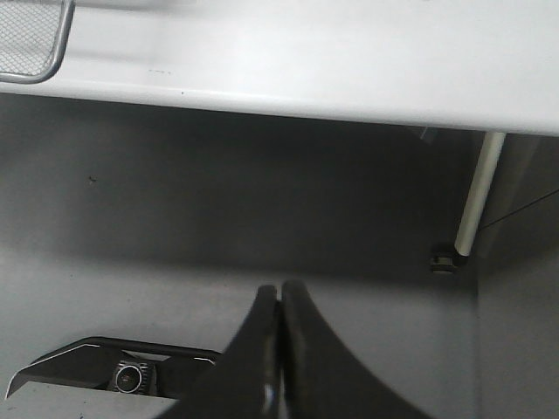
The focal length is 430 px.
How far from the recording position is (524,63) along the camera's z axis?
39.7 cm

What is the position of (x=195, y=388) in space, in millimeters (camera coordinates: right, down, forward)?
(-13, 30, 69)

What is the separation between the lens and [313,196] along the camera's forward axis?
1.13m

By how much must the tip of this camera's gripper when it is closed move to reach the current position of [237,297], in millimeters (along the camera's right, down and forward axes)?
(-102, 213, 960)

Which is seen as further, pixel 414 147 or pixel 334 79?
pixel 414 147

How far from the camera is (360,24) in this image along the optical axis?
410 millimetres

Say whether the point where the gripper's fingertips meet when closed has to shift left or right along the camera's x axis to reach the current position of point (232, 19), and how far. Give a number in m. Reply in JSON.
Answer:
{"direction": "left", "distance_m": 0.045}

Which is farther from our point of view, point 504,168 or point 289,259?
point 289,259

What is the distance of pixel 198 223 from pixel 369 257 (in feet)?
1.46

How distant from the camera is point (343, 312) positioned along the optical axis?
3.423 feet

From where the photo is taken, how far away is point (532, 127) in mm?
385

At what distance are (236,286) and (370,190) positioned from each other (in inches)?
16.76

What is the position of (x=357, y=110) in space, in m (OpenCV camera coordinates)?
(0.073, -0.080, 0.386)

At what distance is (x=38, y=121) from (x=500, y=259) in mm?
1203

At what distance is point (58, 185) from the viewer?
1157 mm

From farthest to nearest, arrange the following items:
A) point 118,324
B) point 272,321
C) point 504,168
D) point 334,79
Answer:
point 118,324
point 504,168
point 334,79
point 272,321

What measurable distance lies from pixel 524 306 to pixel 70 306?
0.99 meters

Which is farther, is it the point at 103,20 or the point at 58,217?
the point at 58,217

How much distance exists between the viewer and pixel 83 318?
1.05 m

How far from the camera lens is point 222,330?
41.55 inches

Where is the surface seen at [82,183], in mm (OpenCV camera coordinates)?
(-519, -42, 1158)

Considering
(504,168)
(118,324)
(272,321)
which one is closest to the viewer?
(272,321)

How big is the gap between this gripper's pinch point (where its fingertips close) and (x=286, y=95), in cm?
30.0

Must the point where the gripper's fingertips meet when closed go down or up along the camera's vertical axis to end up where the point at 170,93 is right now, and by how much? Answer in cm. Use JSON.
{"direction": "up", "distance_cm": 12.8}

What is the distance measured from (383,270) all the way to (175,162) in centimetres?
61.3

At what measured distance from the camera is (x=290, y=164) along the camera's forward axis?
1159 millimetres

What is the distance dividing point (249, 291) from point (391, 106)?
78.0cm
